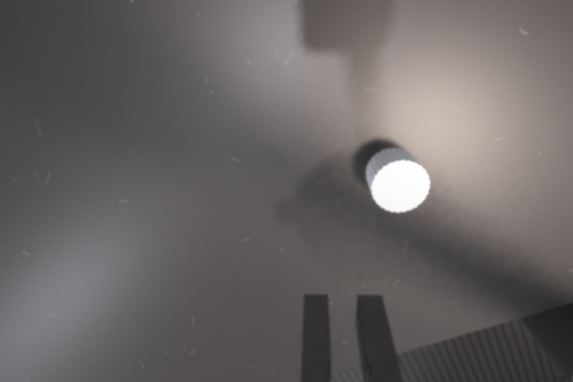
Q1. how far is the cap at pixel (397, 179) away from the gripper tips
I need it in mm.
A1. 78 millimetres.

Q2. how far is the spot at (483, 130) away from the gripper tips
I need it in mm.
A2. 131 millimetres.

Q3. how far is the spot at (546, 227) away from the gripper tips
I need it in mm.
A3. 167 millimetres.

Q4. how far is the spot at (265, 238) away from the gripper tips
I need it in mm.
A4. 102 millimetres.

